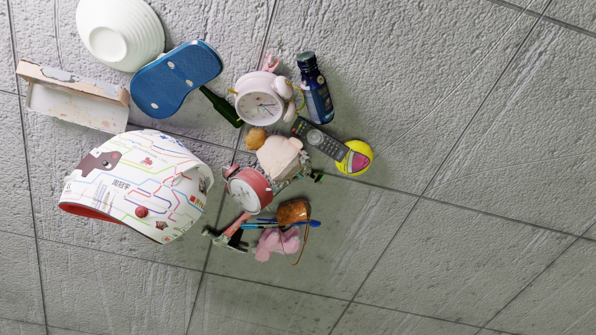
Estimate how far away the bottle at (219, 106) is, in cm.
95.2
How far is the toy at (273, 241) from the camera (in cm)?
121.5
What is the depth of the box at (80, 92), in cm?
92.1
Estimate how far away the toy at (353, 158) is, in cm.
103.1
